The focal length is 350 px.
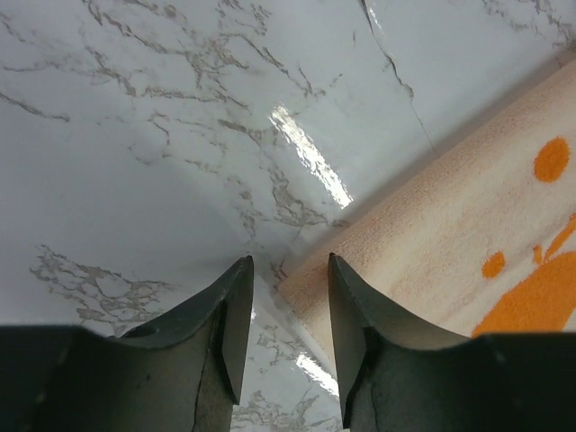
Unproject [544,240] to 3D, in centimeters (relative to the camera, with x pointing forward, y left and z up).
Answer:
(20.4, -14.7, -1.4)

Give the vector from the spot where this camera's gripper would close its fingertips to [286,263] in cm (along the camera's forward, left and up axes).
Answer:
(1.0, 0.1, -0.2)

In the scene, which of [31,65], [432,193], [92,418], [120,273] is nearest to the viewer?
[92,418]

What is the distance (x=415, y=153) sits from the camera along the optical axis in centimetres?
16.6

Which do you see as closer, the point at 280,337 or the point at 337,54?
the point at 337,54

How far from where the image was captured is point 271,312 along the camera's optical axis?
0.164 m

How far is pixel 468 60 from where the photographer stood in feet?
0.530

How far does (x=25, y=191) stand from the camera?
117 mm

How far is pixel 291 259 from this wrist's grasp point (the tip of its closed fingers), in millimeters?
10

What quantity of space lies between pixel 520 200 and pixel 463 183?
4.1cm

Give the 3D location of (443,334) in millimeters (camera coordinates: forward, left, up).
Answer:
(71, -30, -24)

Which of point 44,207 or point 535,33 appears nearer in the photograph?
point 44,207

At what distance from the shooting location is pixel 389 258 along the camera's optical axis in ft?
0.552

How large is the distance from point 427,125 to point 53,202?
0.156 meters

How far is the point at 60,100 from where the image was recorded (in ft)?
0.370

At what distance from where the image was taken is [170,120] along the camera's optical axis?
0.126 meters

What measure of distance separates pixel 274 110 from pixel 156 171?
0.165ft

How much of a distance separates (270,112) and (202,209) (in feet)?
0.152

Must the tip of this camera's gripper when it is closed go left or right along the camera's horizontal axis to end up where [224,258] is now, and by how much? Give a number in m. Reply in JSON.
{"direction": "left", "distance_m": 0.027}

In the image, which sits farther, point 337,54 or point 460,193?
point 460,193

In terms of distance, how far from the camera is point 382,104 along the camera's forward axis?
0.501 ft

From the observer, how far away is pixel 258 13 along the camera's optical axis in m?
0.126

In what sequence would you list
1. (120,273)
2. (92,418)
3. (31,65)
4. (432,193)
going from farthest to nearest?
(432,193), (120,273), (31,65), (92,418)

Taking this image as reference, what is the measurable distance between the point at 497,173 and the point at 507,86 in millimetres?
43

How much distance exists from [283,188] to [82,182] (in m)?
0.074

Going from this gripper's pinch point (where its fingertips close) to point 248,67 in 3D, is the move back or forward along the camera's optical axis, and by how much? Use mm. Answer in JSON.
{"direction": "back", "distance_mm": 20}

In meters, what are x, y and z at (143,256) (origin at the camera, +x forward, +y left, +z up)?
(0.136, 0.058, -0.015)
